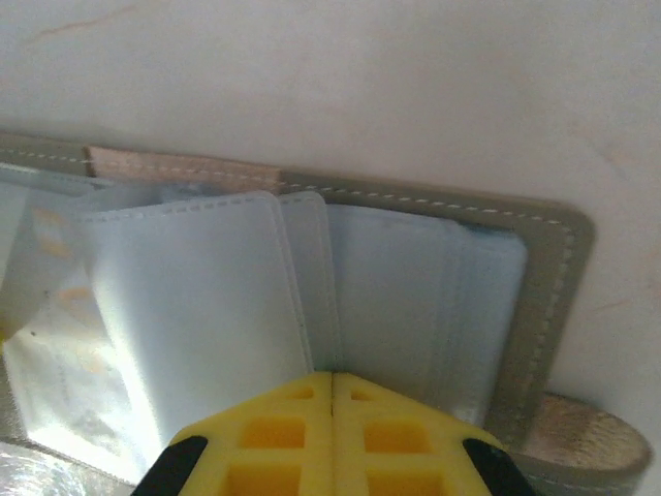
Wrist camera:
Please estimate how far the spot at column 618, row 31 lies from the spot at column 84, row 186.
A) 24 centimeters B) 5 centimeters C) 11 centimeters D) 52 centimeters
C
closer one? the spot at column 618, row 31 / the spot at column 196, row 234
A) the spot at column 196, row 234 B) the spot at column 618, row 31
B
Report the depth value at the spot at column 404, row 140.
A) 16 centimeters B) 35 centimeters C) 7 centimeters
C
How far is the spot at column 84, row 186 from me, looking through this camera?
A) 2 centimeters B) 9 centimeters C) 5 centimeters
B
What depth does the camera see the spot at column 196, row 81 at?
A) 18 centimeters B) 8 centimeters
B
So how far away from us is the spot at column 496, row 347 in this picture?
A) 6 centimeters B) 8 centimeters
B
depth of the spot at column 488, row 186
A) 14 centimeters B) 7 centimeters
B
